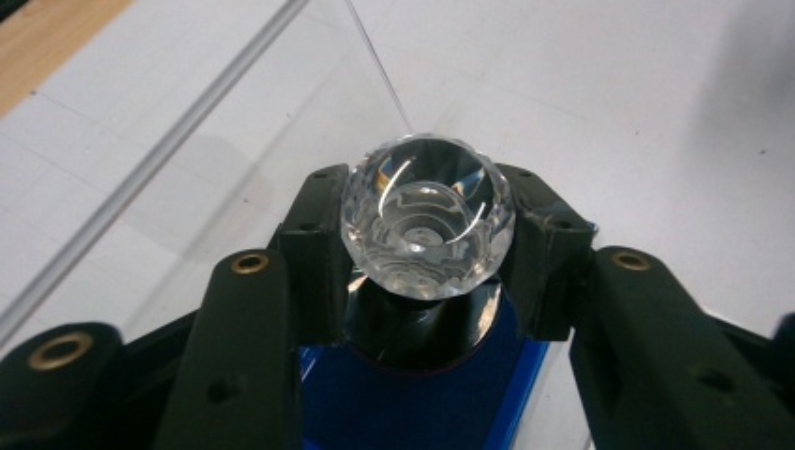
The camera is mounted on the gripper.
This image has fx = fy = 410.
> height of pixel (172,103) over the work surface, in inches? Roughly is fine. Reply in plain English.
Relative to the work surface, the height of pixel (172,103) is 0 inches.
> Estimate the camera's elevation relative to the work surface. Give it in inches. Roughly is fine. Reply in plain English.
The camera is 7 inches above the work surface.
